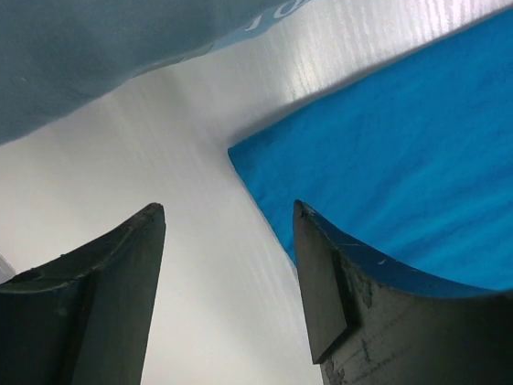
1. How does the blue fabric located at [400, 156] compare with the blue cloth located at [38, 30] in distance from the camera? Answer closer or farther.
Farther.
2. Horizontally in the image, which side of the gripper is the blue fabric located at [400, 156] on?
Right.
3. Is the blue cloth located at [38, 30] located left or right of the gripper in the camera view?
Left.
